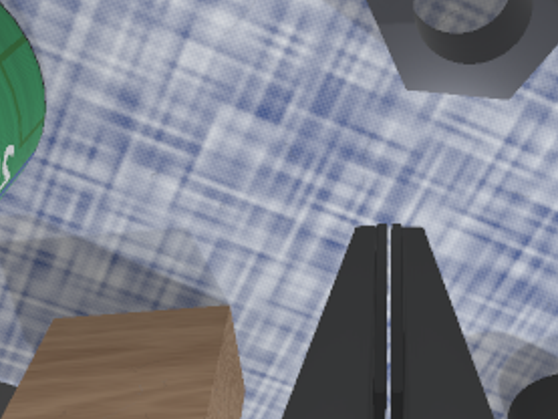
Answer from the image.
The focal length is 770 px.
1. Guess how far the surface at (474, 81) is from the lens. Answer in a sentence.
The surface at (474, 81) lies at roughly 15.6cm from the camera.
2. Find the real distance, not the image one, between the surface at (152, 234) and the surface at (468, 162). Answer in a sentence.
Taking depth into account, the surface at (152, 234) and the surface at (468, 162) are 8.3cm apart.
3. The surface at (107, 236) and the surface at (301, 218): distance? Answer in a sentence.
The distance from the surface at (107, 236) to the surface at (301, 218) is 5.0cm.
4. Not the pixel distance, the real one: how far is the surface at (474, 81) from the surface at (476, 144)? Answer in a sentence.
As the crow flies, the surface at (474, 81) to the surface at (476, 144) is 3.3cm.
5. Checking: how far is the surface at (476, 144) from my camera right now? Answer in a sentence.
In camera coordinates, the surface at (476, 144) has a depth of 18.6cm.
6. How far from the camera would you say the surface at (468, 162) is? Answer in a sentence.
In this image, the depth of the surface at (468, 162) is roughly 18.9cm.
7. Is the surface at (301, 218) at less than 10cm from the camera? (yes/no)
No.
